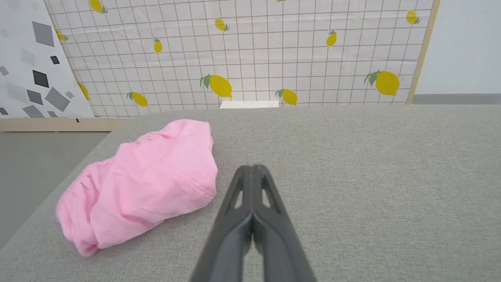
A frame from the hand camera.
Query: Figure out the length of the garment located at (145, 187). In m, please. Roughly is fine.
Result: 0.15 meters
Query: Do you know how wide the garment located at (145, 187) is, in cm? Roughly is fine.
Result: 9 centimeters
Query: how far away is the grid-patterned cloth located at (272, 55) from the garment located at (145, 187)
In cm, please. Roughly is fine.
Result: 78 centimeters
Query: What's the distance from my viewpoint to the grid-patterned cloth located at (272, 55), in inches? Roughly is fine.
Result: 36 inches
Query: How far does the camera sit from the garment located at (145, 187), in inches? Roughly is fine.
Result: 10 inches
